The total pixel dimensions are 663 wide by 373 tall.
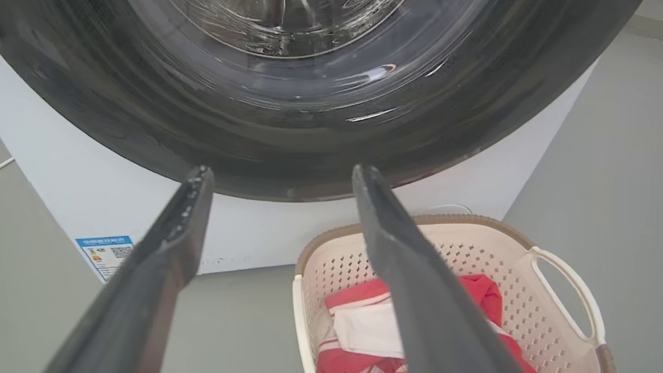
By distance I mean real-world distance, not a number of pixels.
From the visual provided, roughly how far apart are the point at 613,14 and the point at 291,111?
10.71 inches

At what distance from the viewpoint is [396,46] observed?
0.34 m

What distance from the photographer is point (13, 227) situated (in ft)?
2.03

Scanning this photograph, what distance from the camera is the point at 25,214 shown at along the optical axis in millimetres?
641

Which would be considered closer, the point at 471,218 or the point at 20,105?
the point at 20,105

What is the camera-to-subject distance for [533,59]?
1.011 feet

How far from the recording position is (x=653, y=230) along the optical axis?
0.71 metres

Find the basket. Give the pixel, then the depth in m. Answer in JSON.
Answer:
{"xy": [514, 251], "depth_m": 0.493}

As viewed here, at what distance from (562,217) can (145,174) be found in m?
0.73

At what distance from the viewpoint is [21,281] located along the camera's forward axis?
1.806 feet

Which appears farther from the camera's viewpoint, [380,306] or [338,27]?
[380,306]

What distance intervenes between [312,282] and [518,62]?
33.9 cm

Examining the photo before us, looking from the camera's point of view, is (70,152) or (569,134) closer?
(70,152)

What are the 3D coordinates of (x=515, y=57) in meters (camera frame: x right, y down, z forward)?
(0.155, -0.110, 0.308)

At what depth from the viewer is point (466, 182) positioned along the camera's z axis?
1.608 feet

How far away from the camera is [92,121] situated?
286 mm

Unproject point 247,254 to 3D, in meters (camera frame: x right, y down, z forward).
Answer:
(-0.124, 0.100, 0.531)

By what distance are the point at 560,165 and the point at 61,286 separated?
3.258 ft
